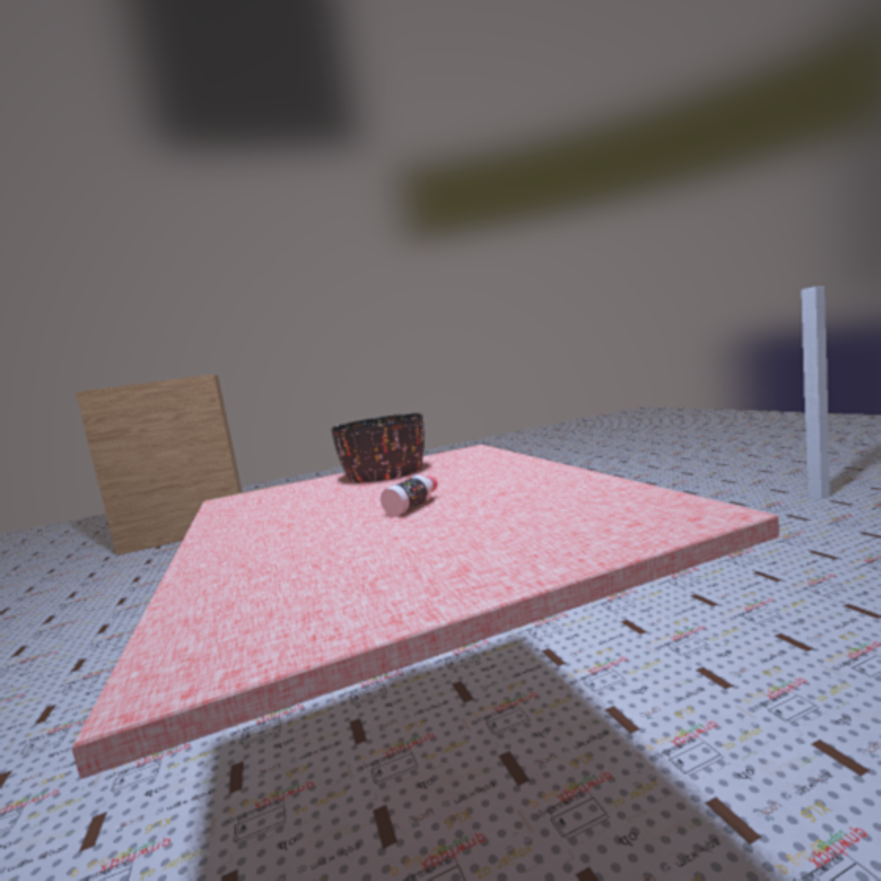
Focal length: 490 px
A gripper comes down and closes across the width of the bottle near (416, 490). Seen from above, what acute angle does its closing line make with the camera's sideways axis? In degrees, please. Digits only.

35

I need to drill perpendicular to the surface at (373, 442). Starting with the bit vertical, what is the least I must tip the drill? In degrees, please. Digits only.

85

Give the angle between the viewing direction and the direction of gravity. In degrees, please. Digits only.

82

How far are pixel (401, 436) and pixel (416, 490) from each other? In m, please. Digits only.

0.278

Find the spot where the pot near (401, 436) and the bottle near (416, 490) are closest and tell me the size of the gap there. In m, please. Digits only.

0.194

